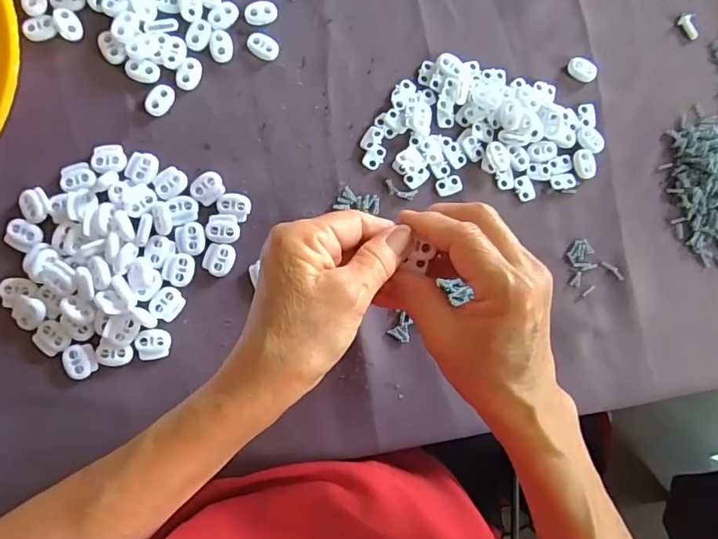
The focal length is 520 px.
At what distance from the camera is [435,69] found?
382 millimetres

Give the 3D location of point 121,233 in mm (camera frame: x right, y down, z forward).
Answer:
(-153, -23, 335)

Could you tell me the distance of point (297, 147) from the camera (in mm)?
369

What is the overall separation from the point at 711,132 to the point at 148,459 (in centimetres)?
44.8

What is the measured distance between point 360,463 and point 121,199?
0.775 feet

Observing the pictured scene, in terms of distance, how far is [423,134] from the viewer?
376mm

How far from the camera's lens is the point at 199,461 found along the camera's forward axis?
0.777 feet

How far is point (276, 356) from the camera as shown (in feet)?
0.750

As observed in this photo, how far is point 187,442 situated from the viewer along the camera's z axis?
233 millimetres

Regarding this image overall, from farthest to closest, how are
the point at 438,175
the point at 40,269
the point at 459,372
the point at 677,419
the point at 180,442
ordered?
the point at 677,419 > the point at 438,175 > the point at 40,269 > the point at 459,372 > the point at 180,442

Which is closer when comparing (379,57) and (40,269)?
(40,269)

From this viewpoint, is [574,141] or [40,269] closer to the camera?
[40,269]

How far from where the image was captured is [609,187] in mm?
394

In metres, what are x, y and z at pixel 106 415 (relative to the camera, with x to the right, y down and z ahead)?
(-0.163, 0.094, 0.336)

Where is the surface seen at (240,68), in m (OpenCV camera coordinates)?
(-0.085, -0.143, 0.369)

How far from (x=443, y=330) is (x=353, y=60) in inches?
8.77

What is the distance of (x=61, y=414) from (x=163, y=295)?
0.097 meters

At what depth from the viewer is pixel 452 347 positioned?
263 mm

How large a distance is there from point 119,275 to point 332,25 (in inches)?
9.14

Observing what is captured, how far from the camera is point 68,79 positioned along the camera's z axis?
35.6 cm

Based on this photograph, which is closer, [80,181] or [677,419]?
[80,181]

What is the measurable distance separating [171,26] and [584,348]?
14.70 inches

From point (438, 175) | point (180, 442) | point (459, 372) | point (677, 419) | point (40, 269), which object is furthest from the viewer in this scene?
point (677, 419)
